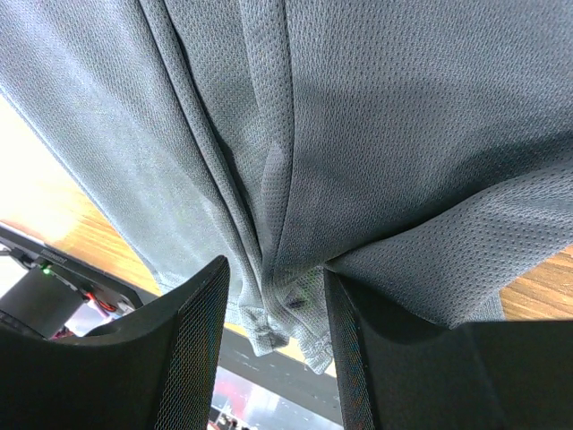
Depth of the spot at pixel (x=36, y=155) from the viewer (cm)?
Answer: About 20.1 cm
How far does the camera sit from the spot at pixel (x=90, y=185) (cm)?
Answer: About 18.4 cm
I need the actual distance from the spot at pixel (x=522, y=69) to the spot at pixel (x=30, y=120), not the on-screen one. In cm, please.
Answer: About 18.3 cm
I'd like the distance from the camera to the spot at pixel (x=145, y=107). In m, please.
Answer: About 0.123 m
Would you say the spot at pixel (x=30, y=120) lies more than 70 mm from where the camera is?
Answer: Yes
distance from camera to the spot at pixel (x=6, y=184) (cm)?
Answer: About 26.1 cm
